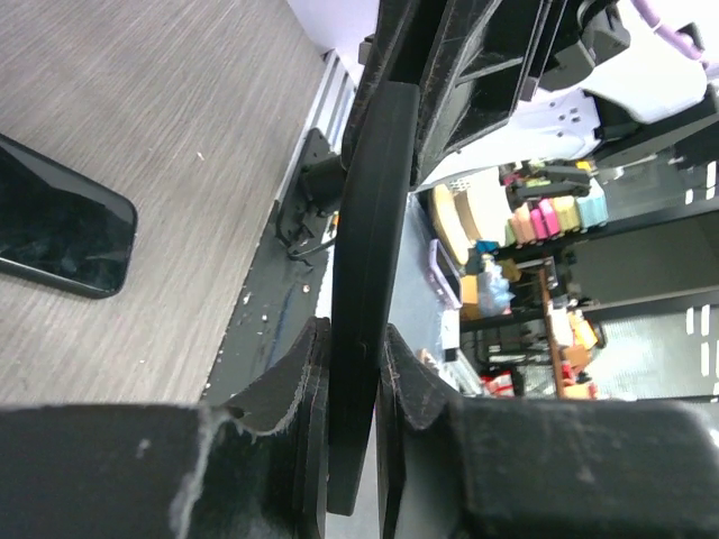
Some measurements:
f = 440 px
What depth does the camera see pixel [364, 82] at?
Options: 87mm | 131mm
131mm
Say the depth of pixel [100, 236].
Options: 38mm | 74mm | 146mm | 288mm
288mm
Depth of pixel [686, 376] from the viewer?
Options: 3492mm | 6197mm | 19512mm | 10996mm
3492mm
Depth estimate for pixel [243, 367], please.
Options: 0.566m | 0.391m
0.391m
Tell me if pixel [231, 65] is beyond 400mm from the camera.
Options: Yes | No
Yes
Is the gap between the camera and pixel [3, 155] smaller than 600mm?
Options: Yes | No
Yes
